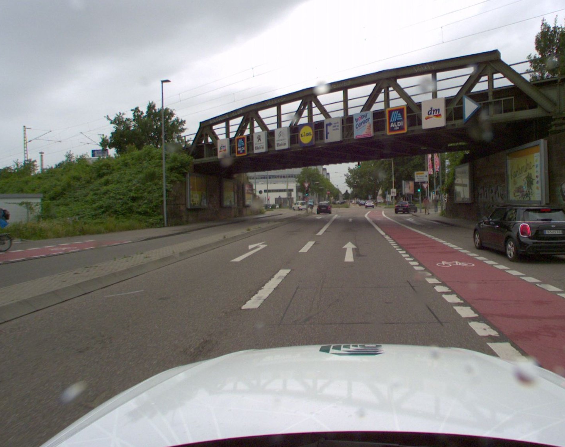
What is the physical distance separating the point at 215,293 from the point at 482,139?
2374 cm

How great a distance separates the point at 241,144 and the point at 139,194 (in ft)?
26.2

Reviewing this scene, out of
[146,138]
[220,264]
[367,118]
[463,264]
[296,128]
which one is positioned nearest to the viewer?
[463,264]

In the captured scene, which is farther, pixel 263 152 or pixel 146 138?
pixel 146 138

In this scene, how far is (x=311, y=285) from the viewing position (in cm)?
732

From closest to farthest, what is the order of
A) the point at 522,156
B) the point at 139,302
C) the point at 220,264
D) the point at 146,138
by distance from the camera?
the point at 139,302, the point at 220,264, the point at 522,156, the point at 146,138

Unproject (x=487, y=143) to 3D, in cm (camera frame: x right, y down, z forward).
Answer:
(1472, -563, 2506)

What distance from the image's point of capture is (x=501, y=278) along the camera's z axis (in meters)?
6.97

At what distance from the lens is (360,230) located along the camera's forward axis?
2037cm

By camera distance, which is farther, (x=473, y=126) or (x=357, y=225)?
(x=357, y=225)

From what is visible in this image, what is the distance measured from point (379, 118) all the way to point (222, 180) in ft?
70.8

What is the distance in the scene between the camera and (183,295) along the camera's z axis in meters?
6.86

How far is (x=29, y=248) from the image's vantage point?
1741 cm

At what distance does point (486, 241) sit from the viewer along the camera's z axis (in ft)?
34.6

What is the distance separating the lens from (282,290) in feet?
22.5

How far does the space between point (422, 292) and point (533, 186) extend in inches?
530

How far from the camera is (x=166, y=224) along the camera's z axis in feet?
92.9

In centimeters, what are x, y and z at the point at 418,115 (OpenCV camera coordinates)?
(735, -571, 1931)

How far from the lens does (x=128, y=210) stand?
28.4m

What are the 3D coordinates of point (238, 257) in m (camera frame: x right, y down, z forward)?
(-1.13, 0.92, 11.04)

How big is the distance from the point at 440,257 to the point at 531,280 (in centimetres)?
318

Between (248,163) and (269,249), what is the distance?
24.6 m

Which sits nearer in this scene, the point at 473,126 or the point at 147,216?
the point at 473,126
